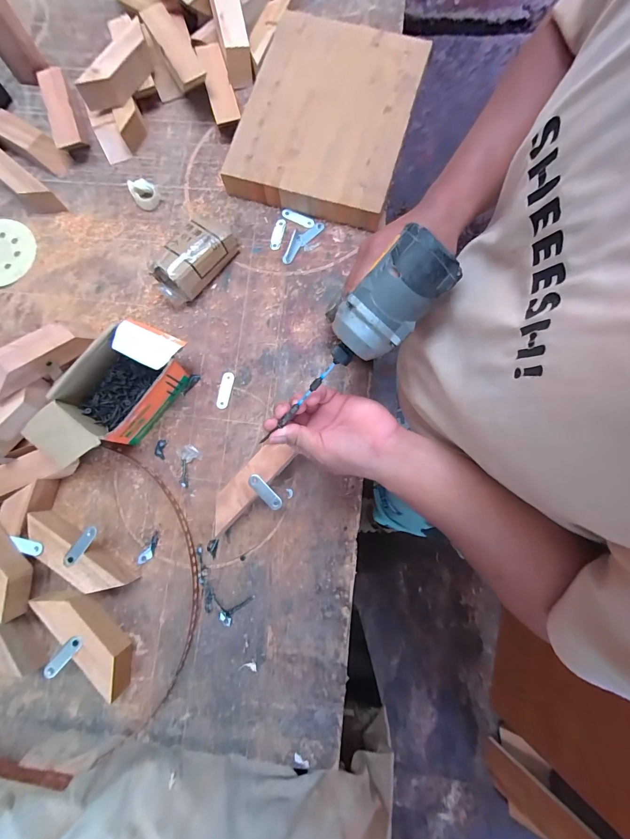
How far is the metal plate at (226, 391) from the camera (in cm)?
51.7
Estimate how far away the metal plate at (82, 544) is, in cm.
44.5
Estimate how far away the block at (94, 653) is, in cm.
44.3
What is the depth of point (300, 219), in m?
0.563
